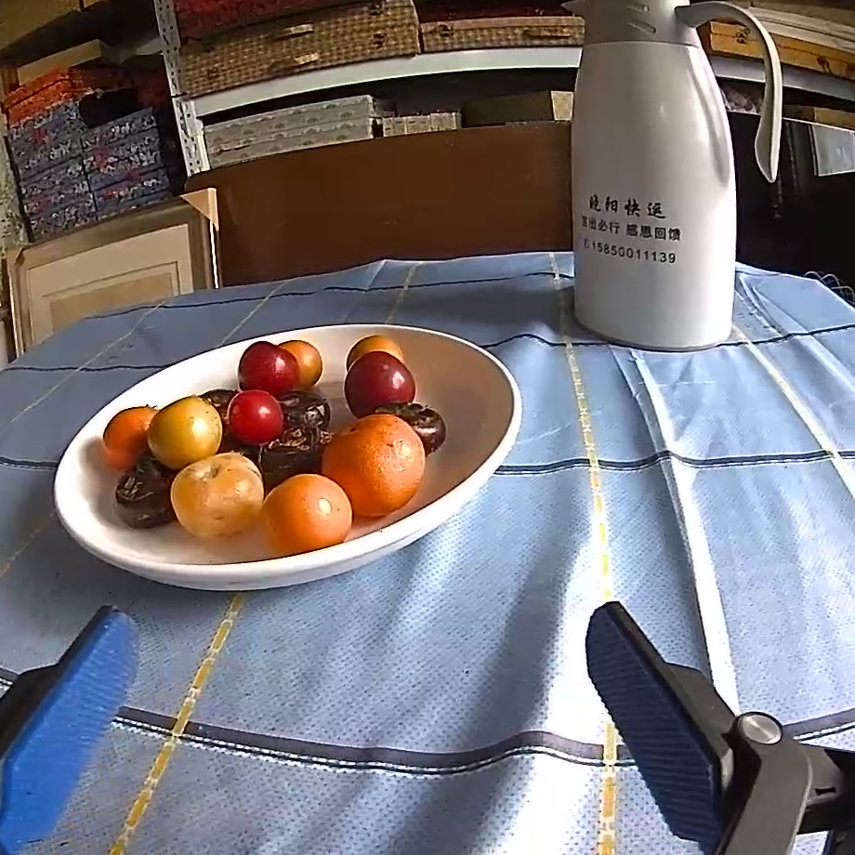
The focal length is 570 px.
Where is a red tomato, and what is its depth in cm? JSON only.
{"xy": [254, 414], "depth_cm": 28.7}
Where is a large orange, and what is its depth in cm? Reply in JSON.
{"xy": [377, 460], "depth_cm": 23.8}
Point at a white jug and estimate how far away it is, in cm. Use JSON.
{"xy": [651, 133], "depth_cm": 31.9}
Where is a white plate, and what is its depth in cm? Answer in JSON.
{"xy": [460, 376], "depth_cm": 34.2}
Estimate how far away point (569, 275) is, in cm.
53.9
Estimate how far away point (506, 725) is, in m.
0.17
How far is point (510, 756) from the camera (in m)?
0.16
